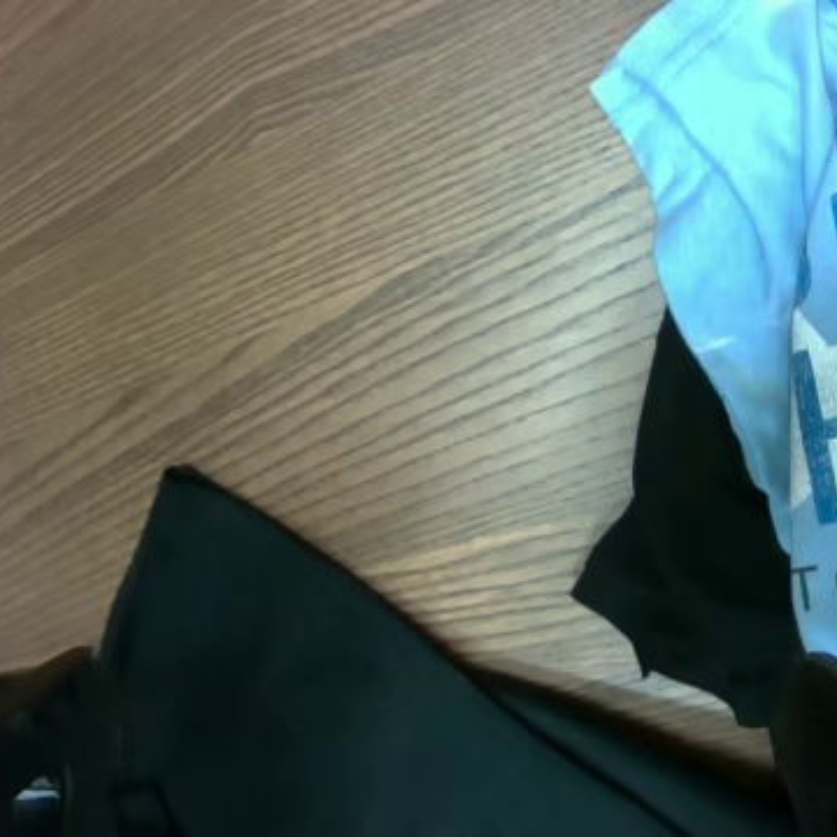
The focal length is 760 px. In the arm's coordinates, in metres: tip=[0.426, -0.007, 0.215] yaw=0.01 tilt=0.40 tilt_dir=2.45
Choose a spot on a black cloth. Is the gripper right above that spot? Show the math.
Black cloth: pixel (682, 580)
Where the gripper would land: (617, 411)
Error right in the image ~ 0.028 m
Error up in the image ~ -0.059 m
Image right, in the arm's axes = (cos(yaw), sin(yaw)) = (cos(0.01), sin(0.01)) = (1.000, 0.010)
Image up, in the arm's axes = (-sin(yaw), cos(yaw)) = (-0.010, 1.000)
Move = error right * image right + error up * image up = 0.028 * (1.000, 0.010) + (-0.059) * (-0.010, 1.000) = (0.029, -0.059) m
New position = tip + move = (0.426, -0.007) + (0.029, -0.059) = (0.455, -0.066) m
Length of the move = sqrt(0.029**2 + (-0.059)**2) = 0.066 m
Lined up (within 0.02 m)? 0.066 >= 0.02, so no
